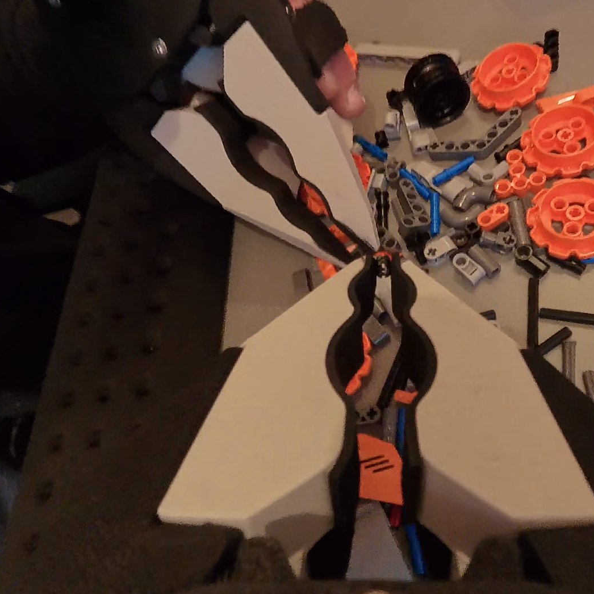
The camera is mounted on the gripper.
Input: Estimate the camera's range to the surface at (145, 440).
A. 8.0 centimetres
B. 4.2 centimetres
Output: A.
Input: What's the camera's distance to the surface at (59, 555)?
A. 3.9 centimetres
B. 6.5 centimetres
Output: B.
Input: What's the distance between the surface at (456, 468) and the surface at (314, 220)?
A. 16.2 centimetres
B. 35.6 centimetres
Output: A.
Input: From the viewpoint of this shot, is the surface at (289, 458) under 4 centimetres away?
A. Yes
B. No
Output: B.
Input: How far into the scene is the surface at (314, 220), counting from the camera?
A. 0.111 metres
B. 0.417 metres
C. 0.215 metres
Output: C.
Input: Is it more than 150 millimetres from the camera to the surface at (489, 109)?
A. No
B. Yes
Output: B.
